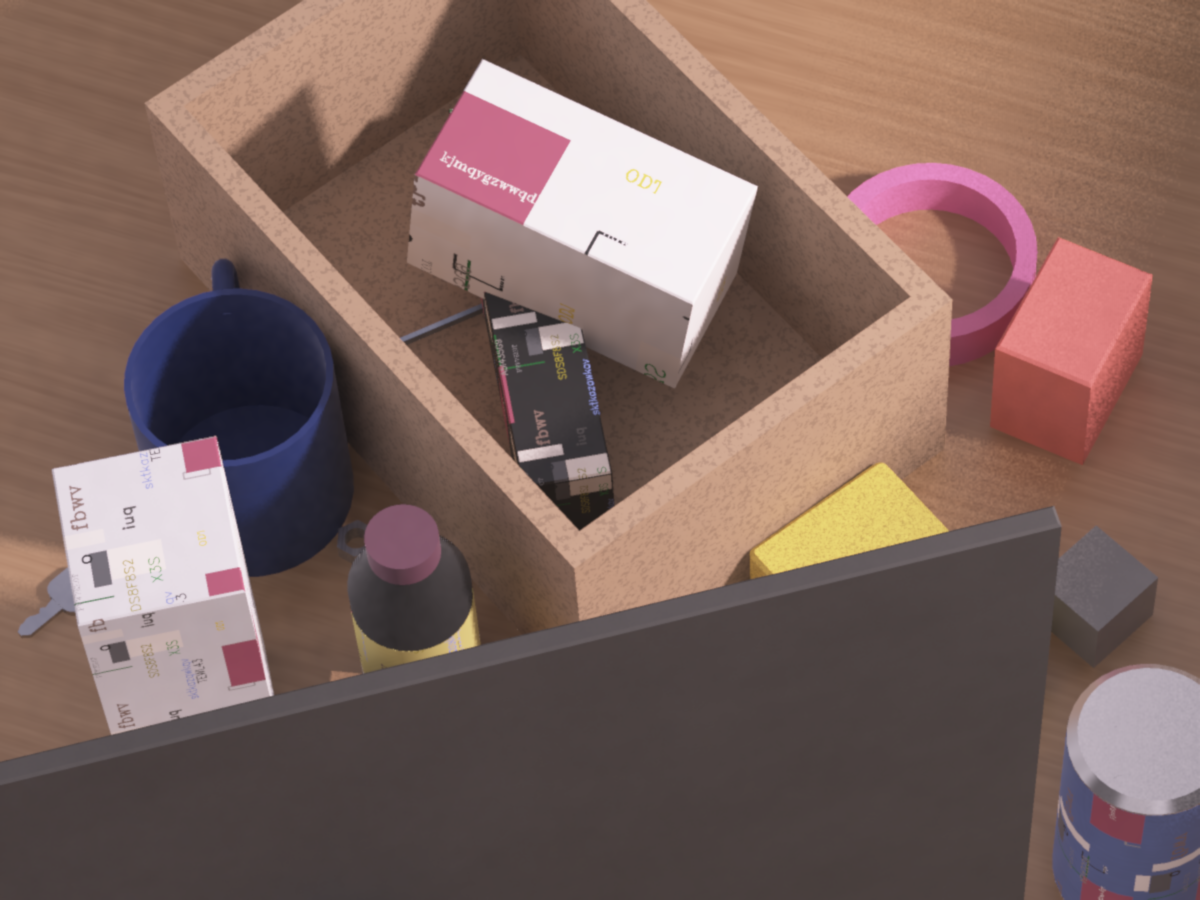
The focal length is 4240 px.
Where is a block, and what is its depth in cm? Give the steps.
Position in the image: (1070, 350)
Endpoints: (1021, 439), (1117, 261)
Size in the image = √((1117 - 1021)² + (439 - 261)²) = 202 px
Actual size ≈ 9.0 cm
Depth = focal length × actual size / size in the image = 4240 × 9.0 / 202 = 188.9 cm
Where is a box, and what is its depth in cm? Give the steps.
Position in the image: (579, 221)
Endpoints: (428, 152), (725, 292)
Size in the image = √((725 - 428)² + (292 - 152)²) = 328 px
Actual size ≈ 14.5 cm
Depth = focal length × actual size / size in the image = 4240 × 14.5 / 328 = 187.4 cm
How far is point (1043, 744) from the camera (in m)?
1.784
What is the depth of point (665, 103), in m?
1.863
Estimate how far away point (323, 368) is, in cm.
181.4
